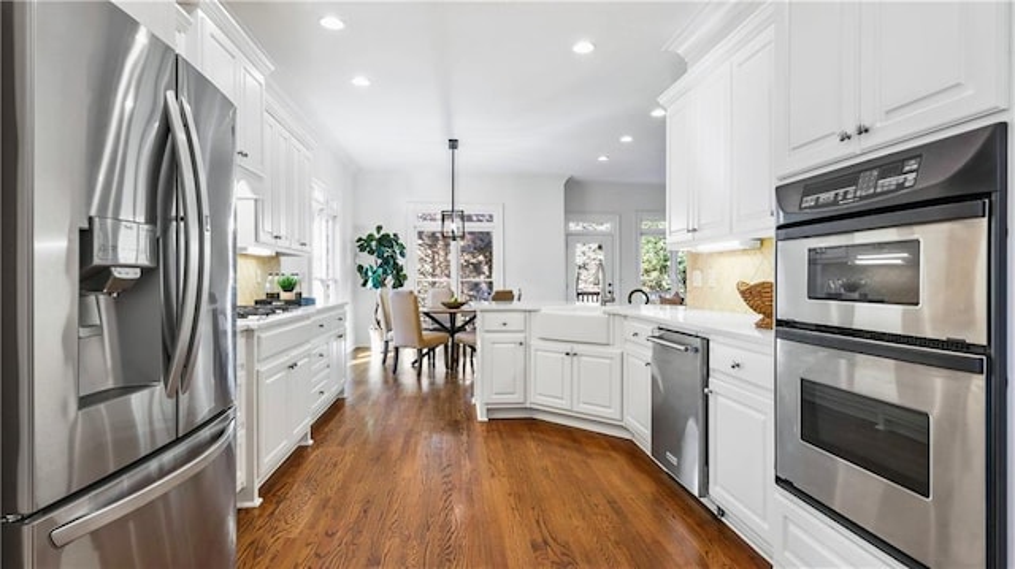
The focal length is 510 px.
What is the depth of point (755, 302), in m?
2.215
